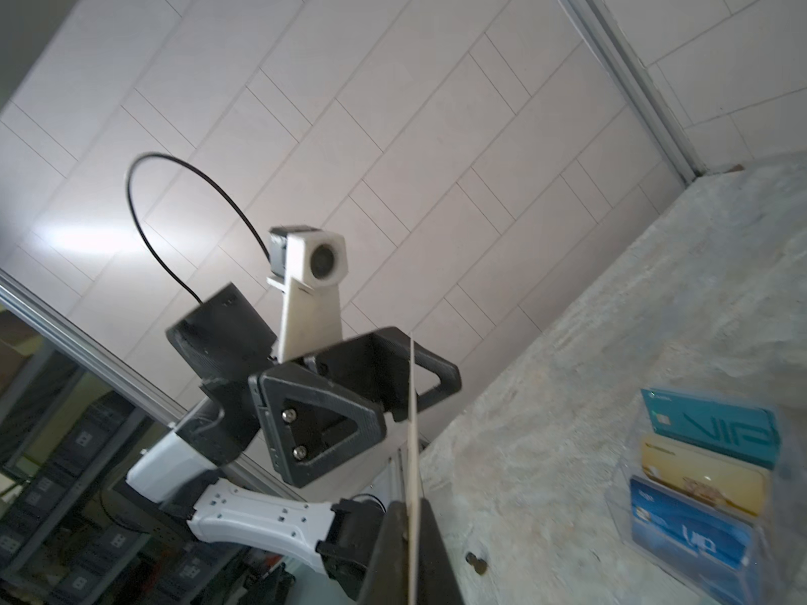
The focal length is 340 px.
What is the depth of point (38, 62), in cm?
56.0
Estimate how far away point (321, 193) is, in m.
0.636
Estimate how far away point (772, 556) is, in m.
0.226
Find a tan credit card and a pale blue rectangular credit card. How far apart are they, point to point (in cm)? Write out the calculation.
Tan credit card: pixel (720, 480), depth ~ 25.0 cm
Pale blue rectangular credit card: pixel (730, 429), depth ~ 25.8 cm
Offset across the image ~ 3.6 cm
Depth offset = 25.8 - 25.0 = 0.8 cm
Total distance = sqrt(offset across the image**2 + depth offset**2) = sqrt(3.6**2 + 0.8**2) = 3.7 cm
